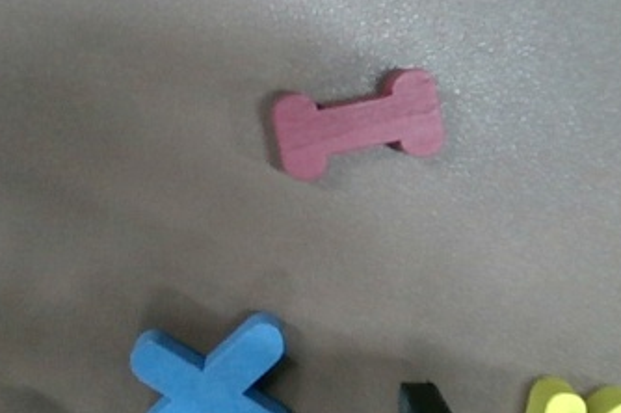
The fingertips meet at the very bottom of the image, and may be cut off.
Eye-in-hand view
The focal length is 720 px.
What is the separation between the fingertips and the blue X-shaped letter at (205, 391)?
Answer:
0.8 in.
